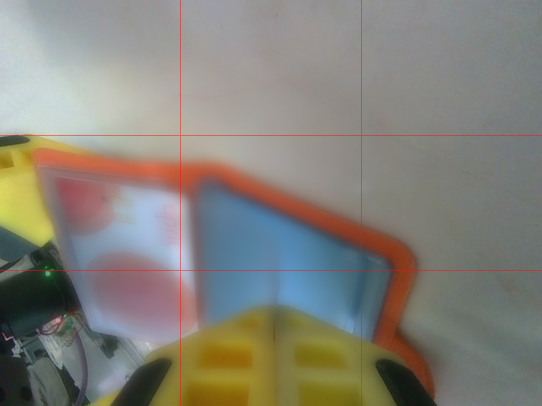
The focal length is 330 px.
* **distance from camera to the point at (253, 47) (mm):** 92
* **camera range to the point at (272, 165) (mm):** 104
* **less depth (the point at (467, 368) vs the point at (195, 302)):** point at (467, 368)
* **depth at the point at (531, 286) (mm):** 68
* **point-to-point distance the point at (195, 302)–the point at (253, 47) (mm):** 104
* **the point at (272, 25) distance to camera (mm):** 85
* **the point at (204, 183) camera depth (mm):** 116
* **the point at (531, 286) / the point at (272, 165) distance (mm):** 70
